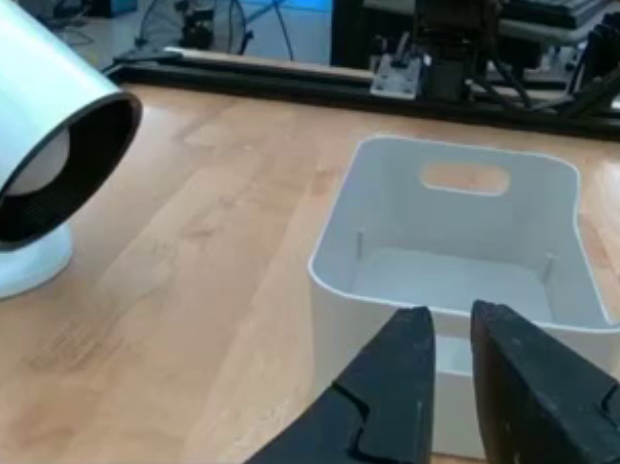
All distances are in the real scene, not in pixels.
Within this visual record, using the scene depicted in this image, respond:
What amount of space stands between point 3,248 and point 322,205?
234 millimetres

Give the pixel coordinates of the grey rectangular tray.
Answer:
[342, 268]

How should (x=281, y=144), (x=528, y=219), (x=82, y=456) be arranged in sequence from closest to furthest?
(x=82, y=456) → (x=528, y=219) → (x=281, y=144)

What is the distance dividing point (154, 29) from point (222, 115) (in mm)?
3013

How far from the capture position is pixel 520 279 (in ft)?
1.410

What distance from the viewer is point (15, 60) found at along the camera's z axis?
0.344m

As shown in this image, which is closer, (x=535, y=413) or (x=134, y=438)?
(x=535, y=413)

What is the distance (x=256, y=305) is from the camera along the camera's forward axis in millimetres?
401

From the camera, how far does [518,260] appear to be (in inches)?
17.32

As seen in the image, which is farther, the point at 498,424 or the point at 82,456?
the point at 82,456

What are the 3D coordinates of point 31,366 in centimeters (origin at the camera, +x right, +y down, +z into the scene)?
(-13.6, 6.6, 34.8)

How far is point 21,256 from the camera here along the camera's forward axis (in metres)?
0.418

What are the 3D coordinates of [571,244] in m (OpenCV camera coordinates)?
(0.152, 0.007, 0.370)

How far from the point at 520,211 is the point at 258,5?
10.987 feet

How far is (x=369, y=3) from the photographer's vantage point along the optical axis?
108.5 cm

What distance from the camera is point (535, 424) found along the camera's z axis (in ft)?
0.242

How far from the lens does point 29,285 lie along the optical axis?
40.4 cm

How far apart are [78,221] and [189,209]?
0.076 metres
